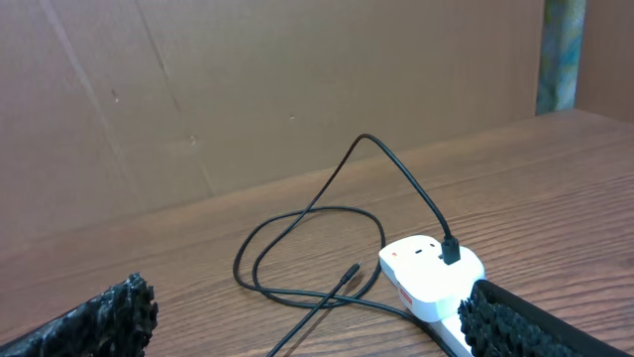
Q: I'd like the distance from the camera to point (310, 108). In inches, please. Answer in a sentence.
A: The camera sees point (310, 108) at a depth of 23.6 inches.
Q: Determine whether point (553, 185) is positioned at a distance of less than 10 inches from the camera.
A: no
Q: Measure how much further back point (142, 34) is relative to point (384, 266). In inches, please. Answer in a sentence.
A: The front-to-back separation from point (384, 266) back to point (142, 34) is 7.6 inches.
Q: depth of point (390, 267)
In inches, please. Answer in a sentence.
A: The distance from the camera to point (390, 267) comes out to 12.8 inches.
